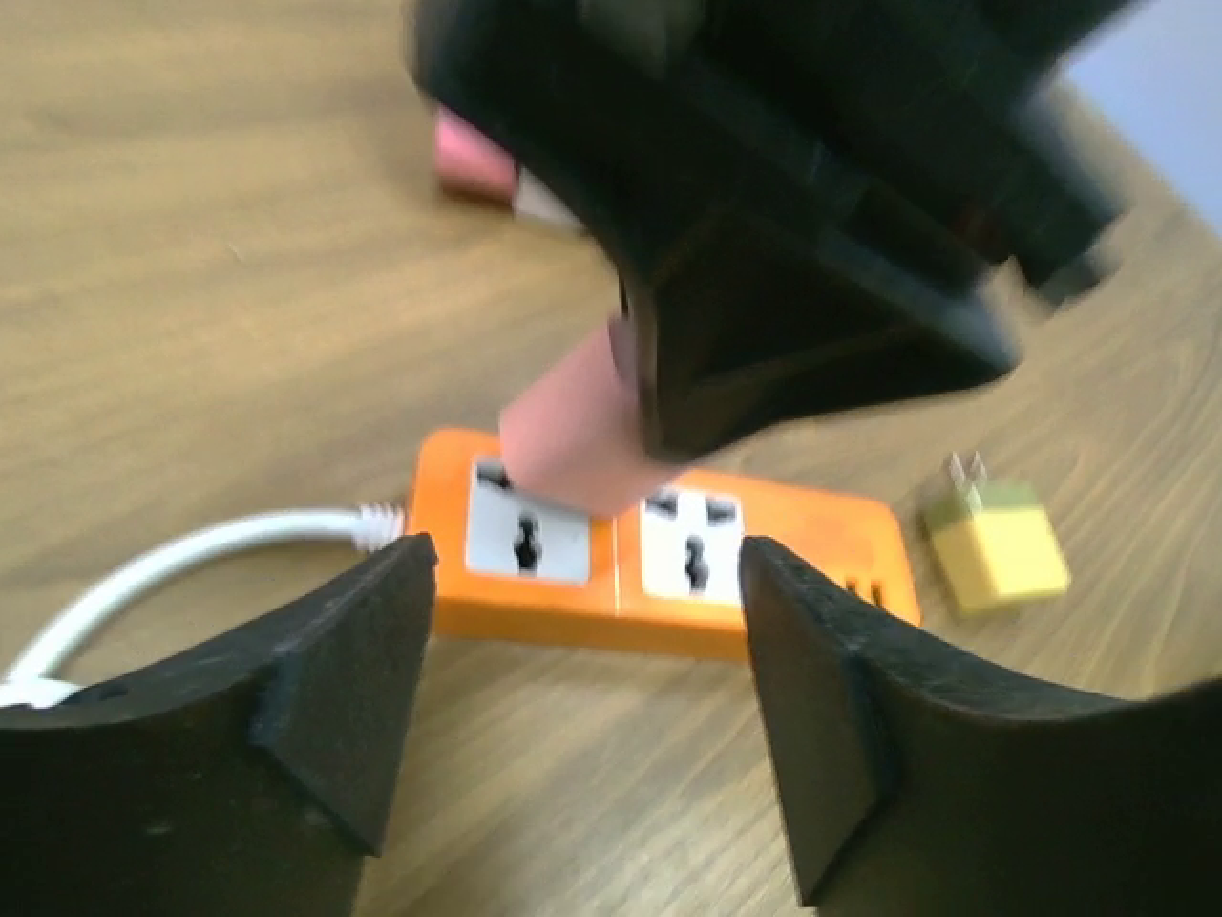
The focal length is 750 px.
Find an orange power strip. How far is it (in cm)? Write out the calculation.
Pixel: (642, 581)
Endpoints: (656, 651), (671, 486)
Size in the image = sqrt((671 - 656)**2 + (651 - 486)**2) = 166 px
Actual size ~ 4.9 cm
Distance = focal length * actual size / size in the image = 750 * 4.9 / 166 = 22.1 cm
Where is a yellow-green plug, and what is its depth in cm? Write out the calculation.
Pixel: (995, 543)
Endpoints: (936, 554), (1044, 510)
Size in the image = sqrt((1044 - 936)**2 + (554 - 510)**2) = 117 px
Actual size ~ 4.6 cm
Distance = focal length * actual size / size in the image = 750 * 4.6 / 117 = 29.5 cm
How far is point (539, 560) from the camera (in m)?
0.20
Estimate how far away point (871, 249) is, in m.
0.10
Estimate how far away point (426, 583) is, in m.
0.14
